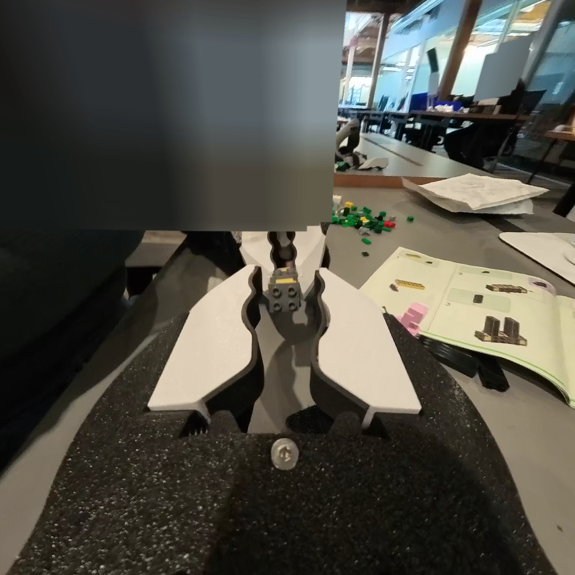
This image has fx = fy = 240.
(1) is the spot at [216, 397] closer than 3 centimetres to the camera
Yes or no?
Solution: no
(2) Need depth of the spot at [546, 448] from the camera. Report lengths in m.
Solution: 0.164 metres
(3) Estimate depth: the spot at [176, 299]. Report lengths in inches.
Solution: 10.8 inches
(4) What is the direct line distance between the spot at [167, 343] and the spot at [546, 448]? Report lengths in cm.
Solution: 24.8 centimetres
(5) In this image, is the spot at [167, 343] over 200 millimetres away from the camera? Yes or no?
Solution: no
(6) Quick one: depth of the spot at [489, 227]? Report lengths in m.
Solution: 0.462 metres
